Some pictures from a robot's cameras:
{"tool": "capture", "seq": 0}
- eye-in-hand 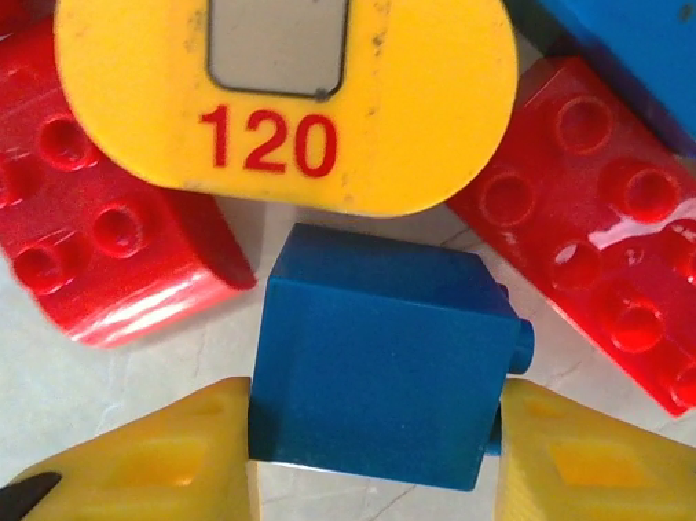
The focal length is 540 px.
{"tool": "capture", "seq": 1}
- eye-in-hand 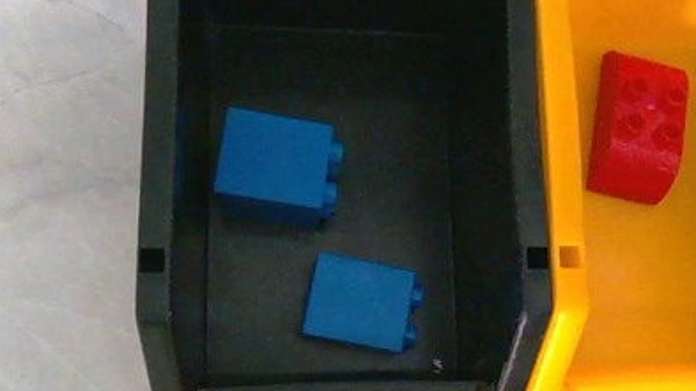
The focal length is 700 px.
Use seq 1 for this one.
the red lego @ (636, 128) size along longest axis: 5.9 centimeters.
